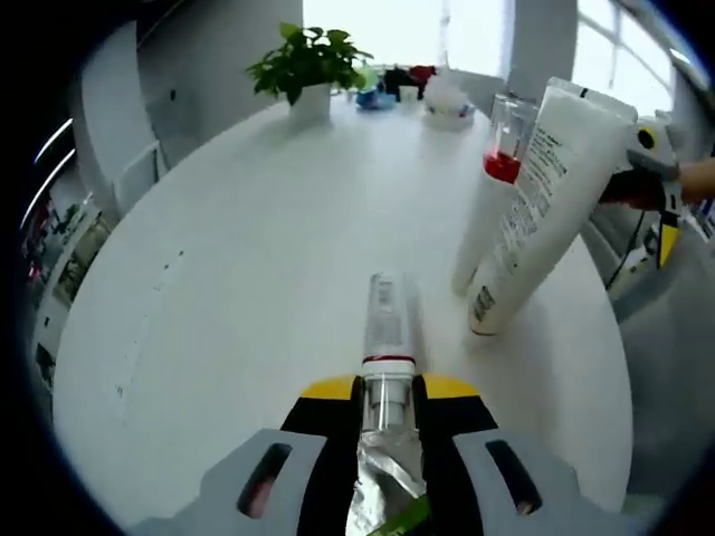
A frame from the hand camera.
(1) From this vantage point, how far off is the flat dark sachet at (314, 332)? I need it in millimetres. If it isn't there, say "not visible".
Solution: not visible
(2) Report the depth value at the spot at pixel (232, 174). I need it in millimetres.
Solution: About 415 mm
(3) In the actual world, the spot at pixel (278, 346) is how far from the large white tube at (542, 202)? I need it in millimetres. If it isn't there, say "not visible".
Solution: About 211 mm
